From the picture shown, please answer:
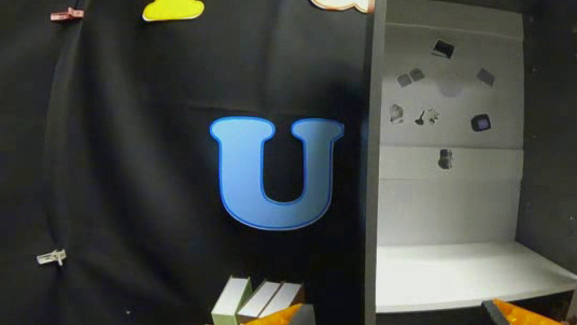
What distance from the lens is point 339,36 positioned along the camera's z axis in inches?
33.25

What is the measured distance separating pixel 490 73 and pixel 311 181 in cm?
54.8

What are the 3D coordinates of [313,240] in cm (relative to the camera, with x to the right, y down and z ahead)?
(5.9, 23.3, 88.7)

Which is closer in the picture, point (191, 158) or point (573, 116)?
point (573, 116)

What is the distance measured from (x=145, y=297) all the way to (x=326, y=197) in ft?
2.11

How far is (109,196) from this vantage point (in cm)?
85.2

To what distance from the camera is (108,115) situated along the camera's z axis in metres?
0.83

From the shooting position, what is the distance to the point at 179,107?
2.823 ft

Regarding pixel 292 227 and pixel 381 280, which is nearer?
pixel 381 280

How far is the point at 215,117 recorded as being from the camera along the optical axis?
0.87 meters

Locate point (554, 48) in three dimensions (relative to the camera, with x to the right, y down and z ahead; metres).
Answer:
(0.533, -0.273, 0.515)

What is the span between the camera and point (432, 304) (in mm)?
432

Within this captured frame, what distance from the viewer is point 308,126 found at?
86.6 cm

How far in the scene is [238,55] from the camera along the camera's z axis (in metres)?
0.85

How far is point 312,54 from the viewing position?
0.85 metres

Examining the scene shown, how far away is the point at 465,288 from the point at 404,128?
42.9 cm

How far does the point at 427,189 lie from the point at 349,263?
0.32 m

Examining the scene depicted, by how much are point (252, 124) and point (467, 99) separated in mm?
537

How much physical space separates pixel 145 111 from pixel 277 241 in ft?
1.69

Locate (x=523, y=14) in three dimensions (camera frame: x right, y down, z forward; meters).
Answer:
(0.567, -0.436, 0.642)
